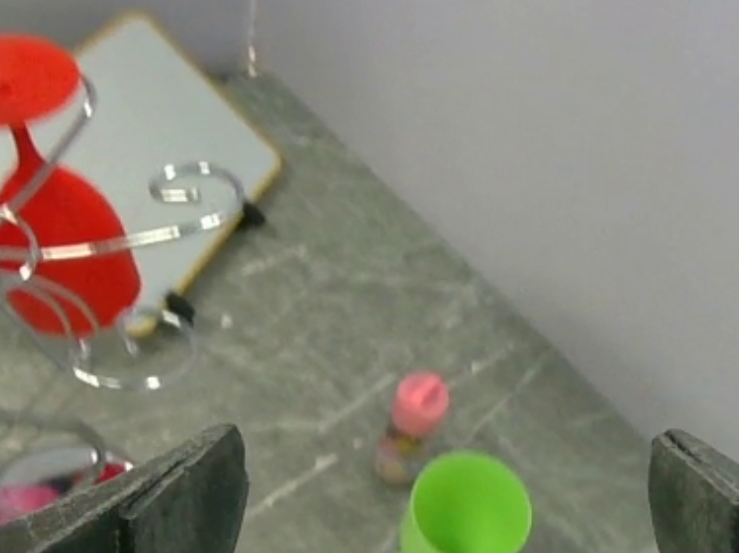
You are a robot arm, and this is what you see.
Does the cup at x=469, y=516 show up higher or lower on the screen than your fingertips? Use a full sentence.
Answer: In the frame, the cup at x=469, y=516 appears lower than the fingertips.
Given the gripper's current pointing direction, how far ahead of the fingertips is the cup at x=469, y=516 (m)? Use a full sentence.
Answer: Along the gripper's pointing direction, the cup at x=469, y=516 lies ahead of the fingertips by 0.186 m.
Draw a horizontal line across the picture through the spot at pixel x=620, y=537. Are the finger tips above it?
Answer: Yes.
